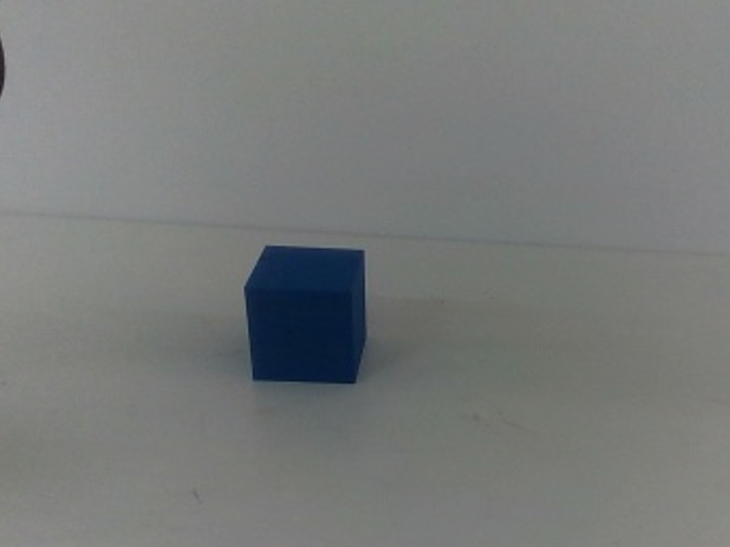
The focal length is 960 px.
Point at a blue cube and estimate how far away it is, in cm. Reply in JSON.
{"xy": [304, 287], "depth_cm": 44.6}
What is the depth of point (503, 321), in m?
0.542
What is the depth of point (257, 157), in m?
0.632
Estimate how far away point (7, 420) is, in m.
0.434
